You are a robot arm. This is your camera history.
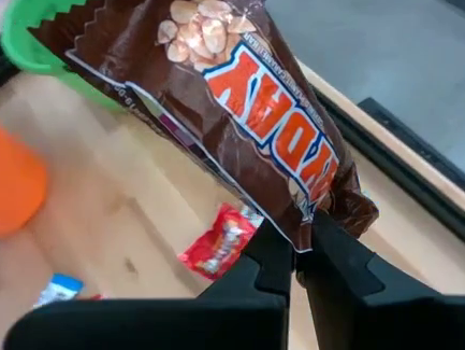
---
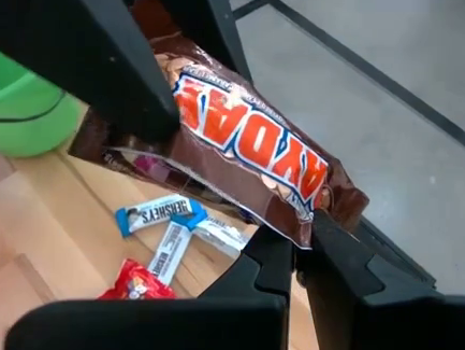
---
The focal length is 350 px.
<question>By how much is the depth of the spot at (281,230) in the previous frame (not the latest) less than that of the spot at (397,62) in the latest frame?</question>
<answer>156.4 centimetres</answer>
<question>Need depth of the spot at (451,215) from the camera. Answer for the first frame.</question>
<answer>approx. 32.6 centimetres</answer>
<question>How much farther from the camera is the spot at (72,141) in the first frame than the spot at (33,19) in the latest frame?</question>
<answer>42.2 centimetres</answer>
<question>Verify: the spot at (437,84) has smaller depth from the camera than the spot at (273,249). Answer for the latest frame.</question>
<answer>no</answer>
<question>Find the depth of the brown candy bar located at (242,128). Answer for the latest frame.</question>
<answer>approx. 8.3 centimetres</answer>
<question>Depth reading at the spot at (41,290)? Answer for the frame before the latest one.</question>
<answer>approx. 42.5 centimetres</answer>
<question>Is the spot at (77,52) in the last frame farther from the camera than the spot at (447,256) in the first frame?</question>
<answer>no</answer>
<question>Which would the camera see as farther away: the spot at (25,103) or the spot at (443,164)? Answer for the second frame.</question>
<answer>the spot at (443,164)</answer>
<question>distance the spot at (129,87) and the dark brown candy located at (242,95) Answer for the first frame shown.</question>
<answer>approx. 2.1 centimetres</answer>
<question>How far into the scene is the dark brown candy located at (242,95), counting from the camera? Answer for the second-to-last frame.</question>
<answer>approx. 7.0 centimetres</answer>
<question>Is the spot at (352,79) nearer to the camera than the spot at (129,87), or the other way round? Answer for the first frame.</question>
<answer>the spot at (129,87)</answer>
